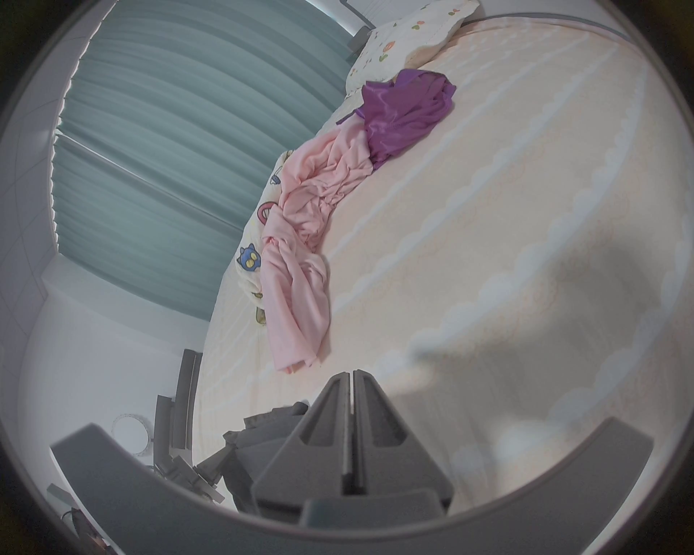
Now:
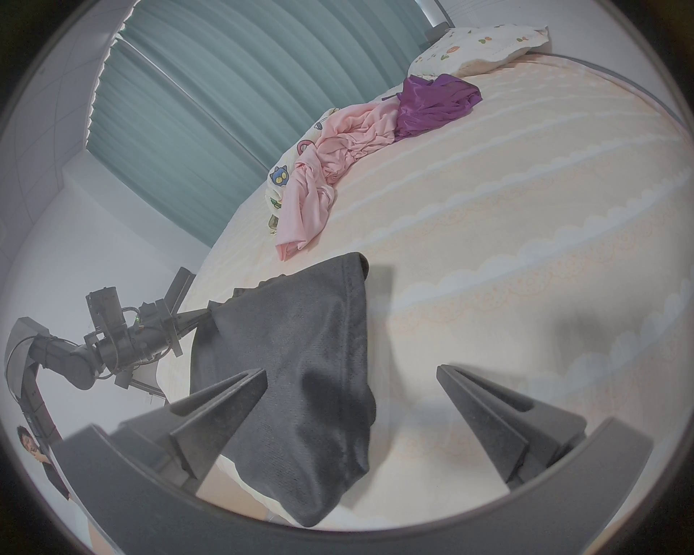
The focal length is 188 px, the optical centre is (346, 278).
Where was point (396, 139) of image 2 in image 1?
[375, 166]
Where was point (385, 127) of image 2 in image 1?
[357, 156]
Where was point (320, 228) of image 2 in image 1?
[325, 326]
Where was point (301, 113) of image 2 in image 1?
[256, 165]
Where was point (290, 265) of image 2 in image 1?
[304, 383]
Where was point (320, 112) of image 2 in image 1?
[274, 160]
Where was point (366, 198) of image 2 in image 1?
[375, 269]
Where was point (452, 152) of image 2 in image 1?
[471, 169]
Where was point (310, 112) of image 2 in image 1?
[264, 161]
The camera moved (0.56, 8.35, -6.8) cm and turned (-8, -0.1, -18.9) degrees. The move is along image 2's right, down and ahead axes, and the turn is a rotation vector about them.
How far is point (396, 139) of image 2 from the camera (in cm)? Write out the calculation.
Same point in image 1: (375, 166)
Lens distortion: too large to triangulate
Estimated depth: about 28.4 cm
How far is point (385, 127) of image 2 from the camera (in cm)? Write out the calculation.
Same point in image 1: (357, 156)
Lens distortion: too large to triangulate
Estimated depth: about 26.9 cm
